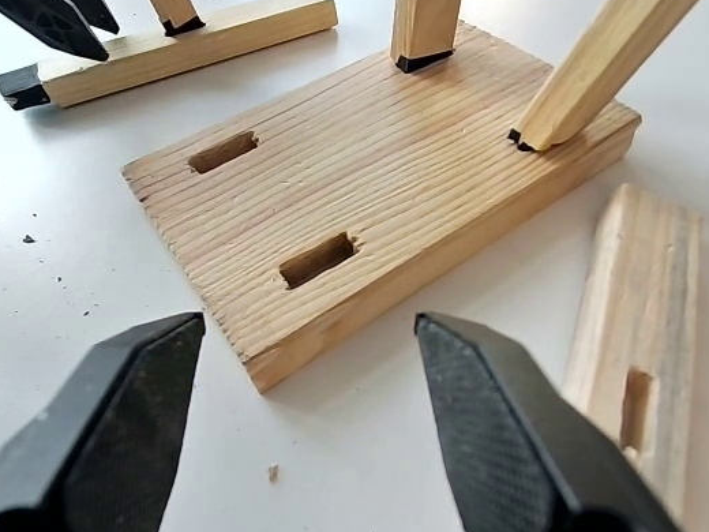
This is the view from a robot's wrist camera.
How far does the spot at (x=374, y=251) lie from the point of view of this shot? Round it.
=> About 7 in
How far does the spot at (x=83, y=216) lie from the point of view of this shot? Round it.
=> About 9 in
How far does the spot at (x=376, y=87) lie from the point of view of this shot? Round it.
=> About 10 in
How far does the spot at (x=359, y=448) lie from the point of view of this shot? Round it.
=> About 6 in
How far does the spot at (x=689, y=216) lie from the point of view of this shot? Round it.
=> About 8 in
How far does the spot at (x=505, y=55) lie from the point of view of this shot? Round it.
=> About 10 in
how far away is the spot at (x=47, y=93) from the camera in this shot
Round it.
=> About 11 in
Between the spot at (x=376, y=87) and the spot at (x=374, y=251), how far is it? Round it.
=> About 5 in
